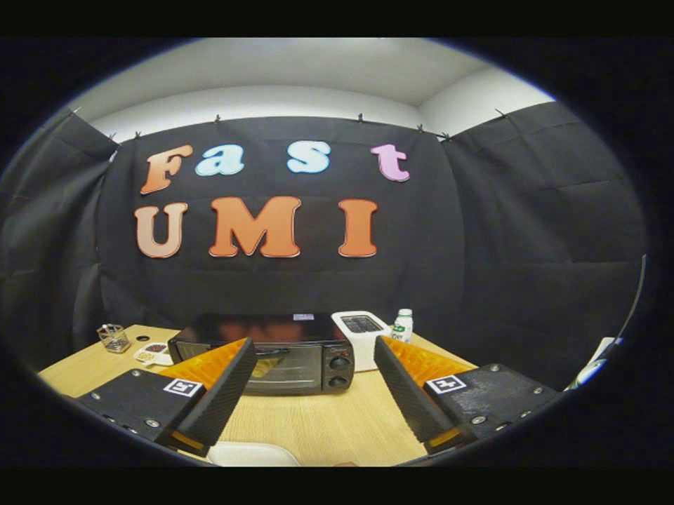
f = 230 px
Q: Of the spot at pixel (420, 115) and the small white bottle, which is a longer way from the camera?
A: Out of the spot at pixel (420, 115) and the small white bottle, the one further from the camera is the spot at pixel (420, 115).
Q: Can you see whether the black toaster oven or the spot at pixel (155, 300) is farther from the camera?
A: As for the black toaster oven and the spot at pixel (155, 300), the farther away is the spot at pixel (155, 300).
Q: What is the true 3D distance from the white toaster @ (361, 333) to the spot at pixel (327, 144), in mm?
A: The spot at pixel (327, 144) lies at a distance from the white toaster @ (361, 333) of about 934 millimetres.
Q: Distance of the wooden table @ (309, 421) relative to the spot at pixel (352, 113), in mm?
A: Straight-line distance, the spot at pixel (352, 113) to the wooden table @ (309, 421): 2030 millimetres.
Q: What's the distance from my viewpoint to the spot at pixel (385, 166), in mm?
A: The estimated depth of the spot at pixel (385, 166) from the camera is 1022 millimetres.
